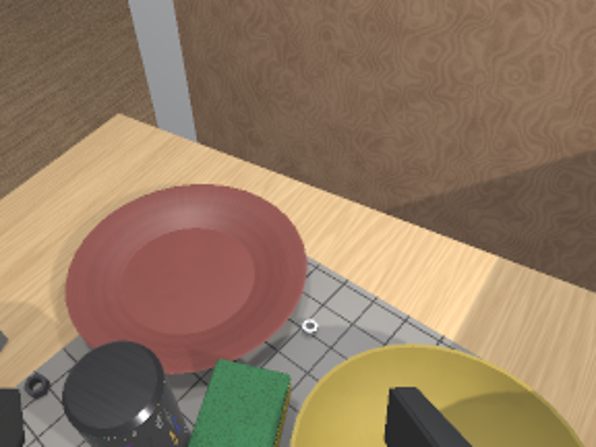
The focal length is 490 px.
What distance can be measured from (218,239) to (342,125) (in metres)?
0.298

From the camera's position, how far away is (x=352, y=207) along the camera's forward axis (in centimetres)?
56.8

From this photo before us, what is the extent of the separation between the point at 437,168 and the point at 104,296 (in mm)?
466

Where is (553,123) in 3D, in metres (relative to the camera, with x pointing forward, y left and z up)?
(0.594, -0.265, 0.104)

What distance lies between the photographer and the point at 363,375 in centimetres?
38.2

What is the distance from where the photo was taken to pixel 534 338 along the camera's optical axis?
455 millimetres

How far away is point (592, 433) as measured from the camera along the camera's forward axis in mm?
397

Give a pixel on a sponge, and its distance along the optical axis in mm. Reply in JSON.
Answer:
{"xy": [239, 433], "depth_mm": 340}

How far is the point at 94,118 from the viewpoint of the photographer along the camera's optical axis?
2.222m

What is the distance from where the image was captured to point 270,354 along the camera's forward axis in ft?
1.419

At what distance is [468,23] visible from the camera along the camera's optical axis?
57.3 centimetres

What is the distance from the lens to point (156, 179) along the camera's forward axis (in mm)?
606

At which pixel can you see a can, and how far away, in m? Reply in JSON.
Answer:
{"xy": [127, 414], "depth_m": 0.265}

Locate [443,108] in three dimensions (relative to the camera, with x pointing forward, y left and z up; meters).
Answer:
(0.645, -0.168, 0.135)

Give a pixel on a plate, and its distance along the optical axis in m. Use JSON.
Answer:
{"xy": [187, 276], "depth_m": 0.489}

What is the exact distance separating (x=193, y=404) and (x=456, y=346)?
233 millimetres
